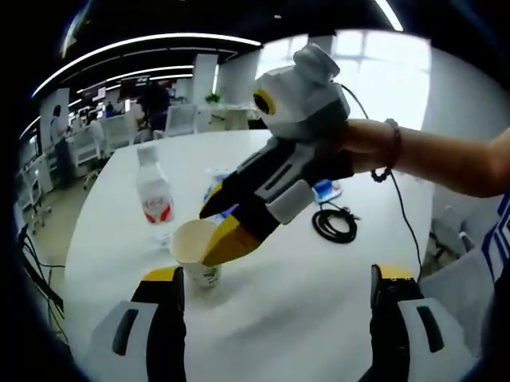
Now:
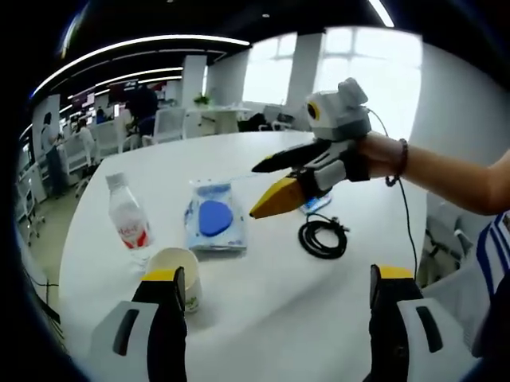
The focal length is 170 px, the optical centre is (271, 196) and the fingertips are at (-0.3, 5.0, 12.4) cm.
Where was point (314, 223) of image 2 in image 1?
[326, 211]
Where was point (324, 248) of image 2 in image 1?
[336, 233]
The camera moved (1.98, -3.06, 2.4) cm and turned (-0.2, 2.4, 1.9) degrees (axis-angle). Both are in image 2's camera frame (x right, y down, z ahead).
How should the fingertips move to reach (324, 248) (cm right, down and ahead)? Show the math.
In image 1: (336, 233)
Lens distortion: too large to triangulate
Depth ≈ 30.7 cm
Right of the camera ≈ 10.2 cm
Down from the camera ≈ 10.1 cm
Offset = (right, down, depth) - fingertips = (10.2, 10.1, 30.7) - (-0.3, 5.0, 12.4) = (10.5, 5.1, 18.3) cm
Between the fingers? no
